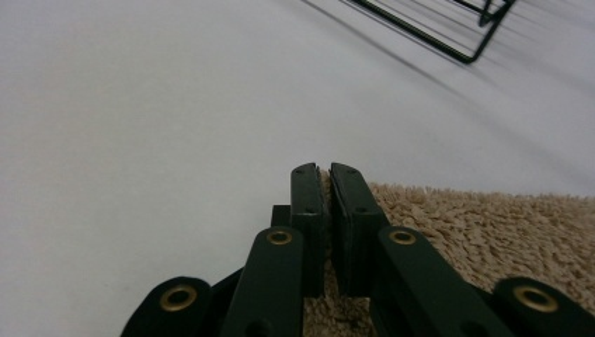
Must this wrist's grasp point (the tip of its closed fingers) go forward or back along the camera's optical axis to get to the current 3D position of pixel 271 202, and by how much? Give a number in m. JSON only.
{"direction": "forward", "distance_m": 0.031}

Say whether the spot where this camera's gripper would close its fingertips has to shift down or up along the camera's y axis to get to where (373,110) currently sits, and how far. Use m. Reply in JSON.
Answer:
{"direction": "up", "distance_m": 0.039}

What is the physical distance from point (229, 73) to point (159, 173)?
7.5cm

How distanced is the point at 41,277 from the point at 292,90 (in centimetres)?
15.0

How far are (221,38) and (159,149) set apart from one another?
0.09m

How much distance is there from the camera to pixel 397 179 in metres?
0.15

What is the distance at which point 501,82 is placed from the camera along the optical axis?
0.18 metres

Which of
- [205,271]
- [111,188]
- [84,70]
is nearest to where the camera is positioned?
[205,271]

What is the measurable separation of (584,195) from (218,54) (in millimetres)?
213

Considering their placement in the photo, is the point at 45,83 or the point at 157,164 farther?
the point at 45,83

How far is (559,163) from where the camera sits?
15.2 cm

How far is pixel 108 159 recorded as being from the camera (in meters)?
0.16

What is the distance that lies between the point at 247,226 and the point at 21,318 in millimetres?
95

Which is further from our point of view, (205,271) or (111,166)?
(111,166)

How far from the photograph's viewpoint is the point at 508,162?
153 mm

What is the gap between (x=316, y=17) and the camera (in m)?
0.21

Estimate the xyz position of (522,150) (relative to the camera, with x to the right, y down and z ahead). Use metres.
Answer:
(0.116, -0.009, 0.156)

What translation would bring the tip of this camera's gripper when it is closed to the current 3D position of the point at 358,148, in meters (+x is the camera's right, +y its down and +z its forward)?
(0.023, -0.017, 0.046)

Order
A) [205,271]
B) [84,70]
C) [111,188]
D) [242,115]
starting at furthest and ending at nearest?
1. [84,70]
2. [242,115]
3. [111,188]
4. [205,271]

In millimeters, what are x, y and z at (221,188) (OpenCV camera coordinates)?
(-37, 10, 148)

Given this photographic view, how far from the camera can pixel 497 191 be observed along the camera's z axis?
14.5 centimetres

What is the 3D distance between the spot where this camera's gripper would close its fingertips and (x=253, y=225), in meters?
0.04

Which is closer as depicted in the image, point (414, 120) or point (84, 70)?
point (414, 120)

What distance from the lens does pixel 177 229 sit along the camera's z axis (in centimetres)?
13.9

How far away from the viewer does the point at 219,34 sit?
0.21m

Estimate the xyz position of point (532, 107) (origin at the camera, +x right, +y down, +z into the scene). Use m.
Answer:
(0.133, -0.034, 0.170)

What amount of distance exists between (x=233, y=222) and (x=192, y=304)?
0.09m
